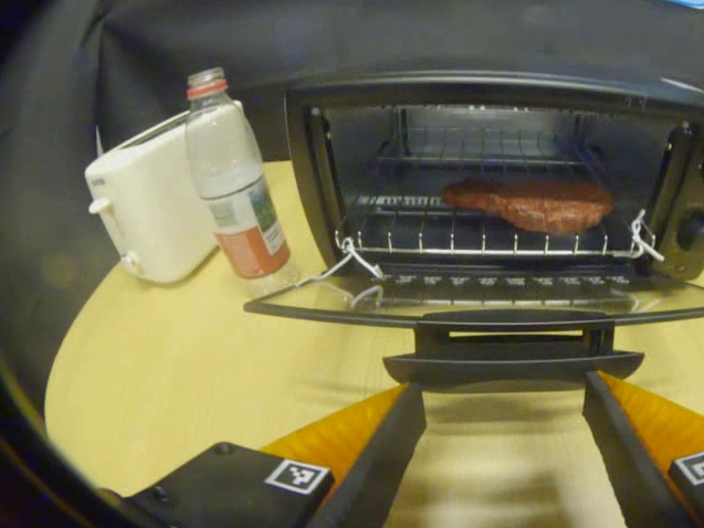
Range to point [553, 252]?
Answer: Depth: 247 millimeters.
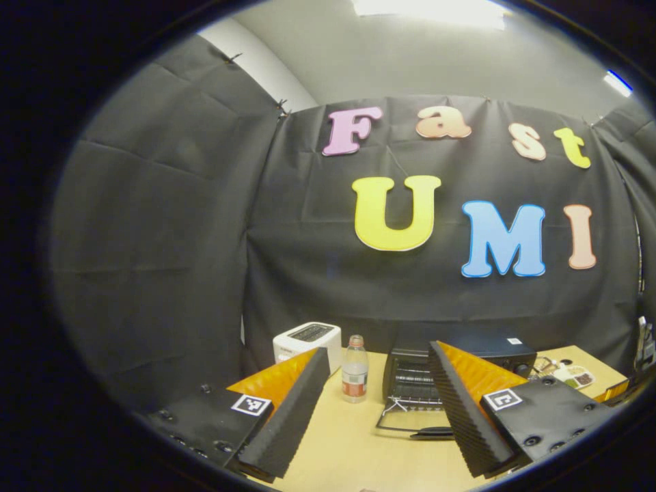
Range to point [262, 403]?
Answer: Depth: 67 millimeters.
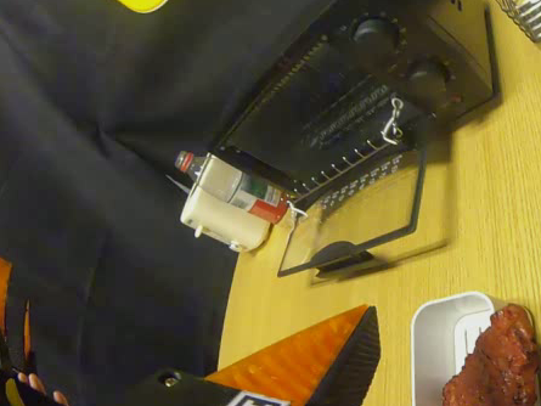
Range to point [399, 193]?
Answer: Depth: 368 millimeters.
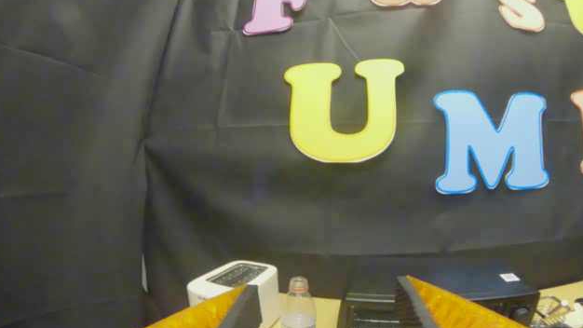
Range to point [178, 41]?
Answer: Depth: 1013 millimeters.
